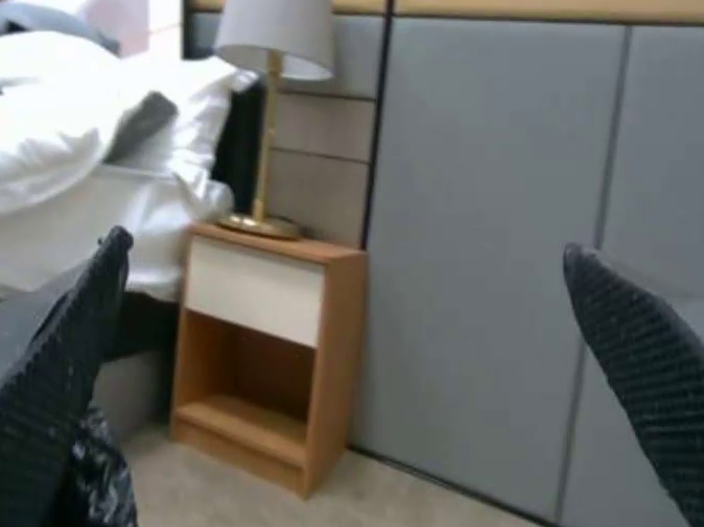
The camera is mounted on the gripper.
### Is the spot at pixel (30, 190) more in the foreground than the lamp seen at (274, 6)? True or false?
True.

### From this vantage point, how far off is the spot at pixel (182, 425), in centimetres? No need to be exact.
Maybe 124 cm.

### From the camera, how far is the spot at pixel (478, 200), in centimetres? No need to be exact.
124 cm or so.

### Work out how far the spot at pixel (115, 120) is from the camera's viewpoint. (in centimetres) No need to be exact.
Close to 98 cm.

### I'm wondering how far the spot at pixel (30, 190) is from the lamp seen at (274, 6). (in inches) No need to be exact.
Estimated: 24 in.

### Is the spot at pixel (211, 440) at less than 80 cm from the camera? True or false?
False.

